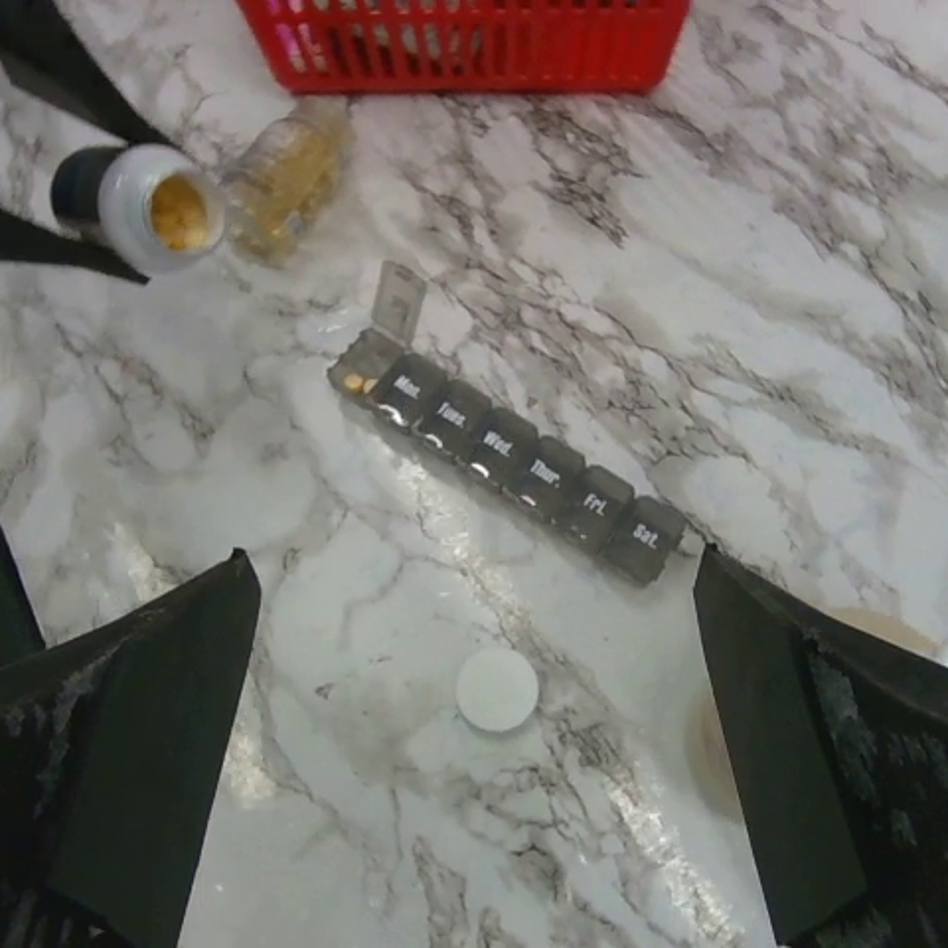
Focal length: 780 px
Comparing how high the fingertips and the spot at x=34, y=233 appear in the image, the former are lower.
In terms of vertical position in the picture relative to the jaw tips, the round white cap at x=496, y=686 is further down.
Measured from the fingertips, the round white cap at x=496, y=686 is 22.3 cm away.
